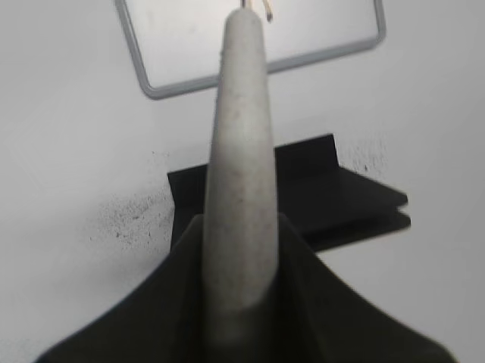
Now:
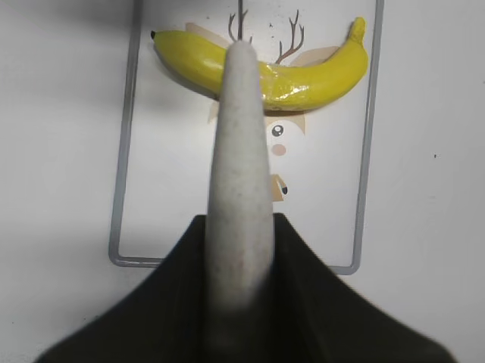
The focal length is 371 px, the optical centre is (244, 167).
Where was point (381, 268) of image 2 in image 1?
[410, 35]
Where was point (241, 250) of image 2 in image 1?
moved
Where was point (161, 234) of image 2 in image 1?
[183, 61]
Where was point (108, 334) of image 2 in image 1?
on the gripper
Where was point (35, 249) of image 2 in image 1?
[73, 107]
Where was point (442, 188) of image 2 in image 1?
out of view
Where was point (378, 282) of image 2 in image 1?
[410, 50]
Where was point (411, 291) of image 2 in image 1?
[446, 50]
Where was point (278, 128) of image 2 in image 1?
out of view
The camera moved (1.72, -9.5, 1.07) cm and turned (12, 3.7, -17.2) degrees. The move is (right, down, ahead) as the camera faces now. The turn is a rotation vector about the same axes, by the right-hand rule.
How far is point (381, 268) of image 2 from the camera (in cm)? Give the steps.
Match in image 1: (410, 35)
Lens distortion: small
Corrected for the turn = (410, 35) rotated by (-12, -3.7, 17.2) degrees = (395, 166)
Shift in y = 166 - 268 = -102 px
Pixels from centre = 166 - 167 = -1 px
Depth = (focal length * move down - pixels from centre * move ahead) / shift = (371 * (-9.5) - (-1) * 1.07) / (-102) = (-3524.5 - (-1.07)) / (-102) = -3523.43 / (-102) = 34.5 cm
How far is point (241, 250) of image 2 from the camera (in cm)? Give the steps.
Match in image 1: it moved, so can't triangulate
Depth by eye: about 8.7 cm
